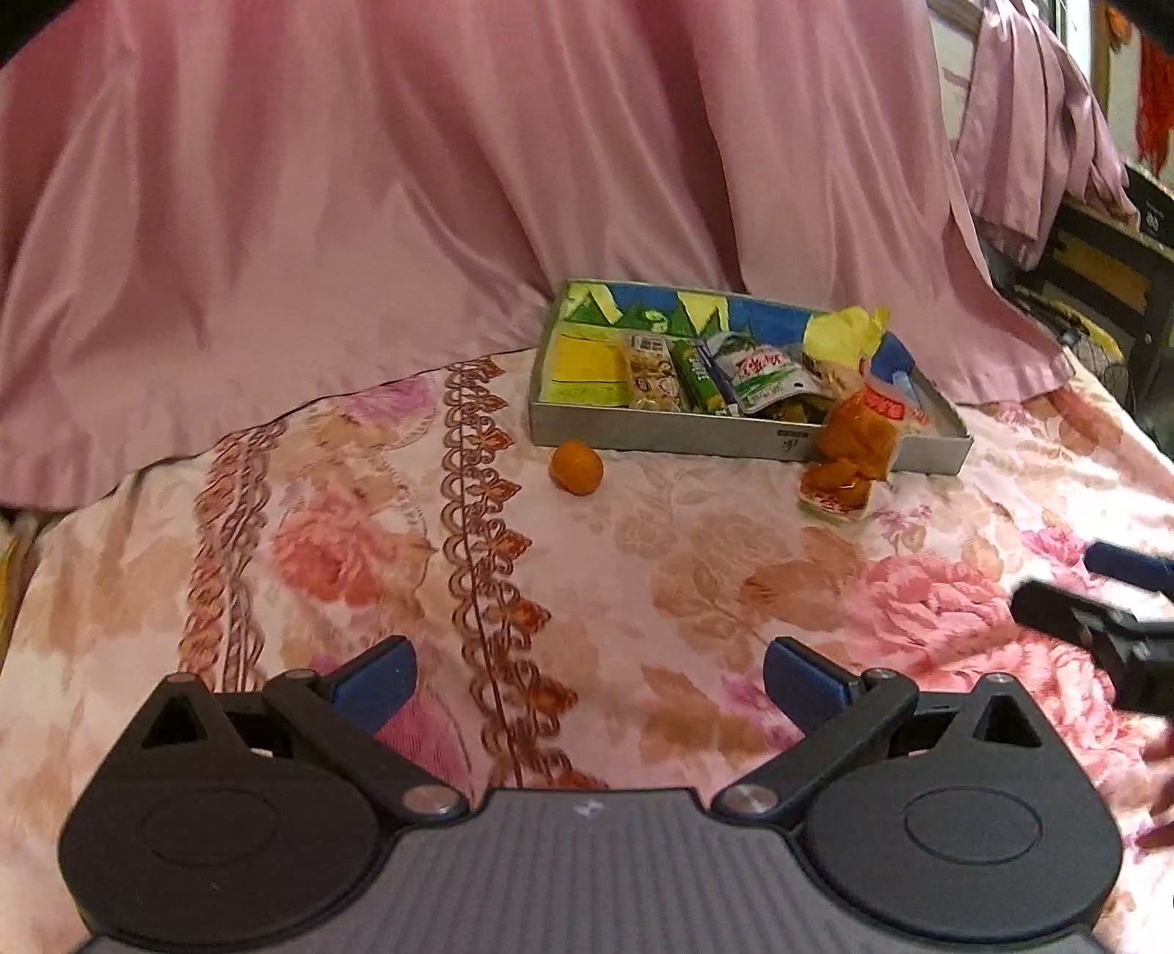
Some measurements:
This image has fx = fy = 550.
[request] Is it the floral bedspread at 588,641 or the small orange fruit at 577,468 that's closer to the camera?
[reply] That would be the floral bedspread.
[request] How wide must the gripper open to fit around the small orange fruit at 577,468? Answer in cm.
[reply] Probably around 3.4 centimetres.
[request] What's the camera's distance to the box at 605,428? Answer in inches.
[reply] Looks like 14.5 inches.
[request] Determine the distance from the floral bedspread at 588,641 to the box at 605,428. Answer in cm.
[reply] It comes to 15.9 centimetres.
